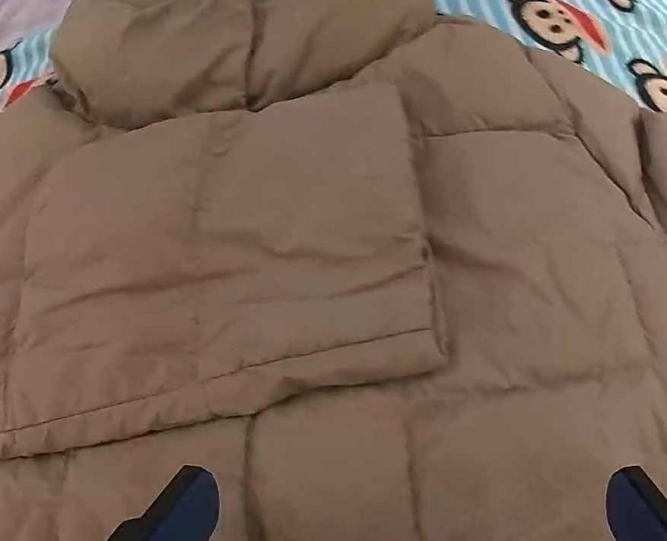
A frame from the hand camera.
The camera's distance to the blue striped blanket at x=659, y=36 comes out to 0.289 meters.
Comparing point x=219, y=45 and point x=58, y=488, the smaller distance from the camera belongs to point x=58, y=488.
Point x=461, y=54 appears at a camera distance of 0.228 meters.
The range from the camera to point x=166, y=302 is 0.189 meters.
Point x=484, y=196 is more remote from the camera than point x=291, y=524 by 0.054 meters.
